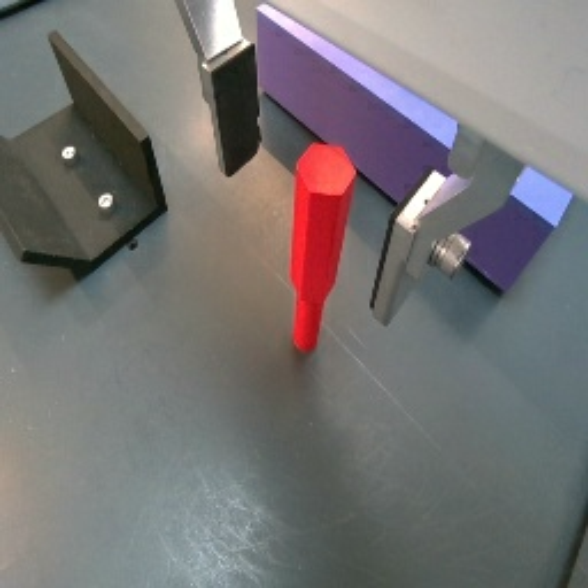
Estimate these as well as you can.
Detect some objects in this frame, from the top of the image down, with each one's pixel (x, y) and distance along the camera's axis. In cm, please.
purple rectangular block: [343, 102]; 25.0 cm
red hexagonal peg: [325, 175]; 13.1 cm
black metal bracket: [76, 187]; 25.0 cm

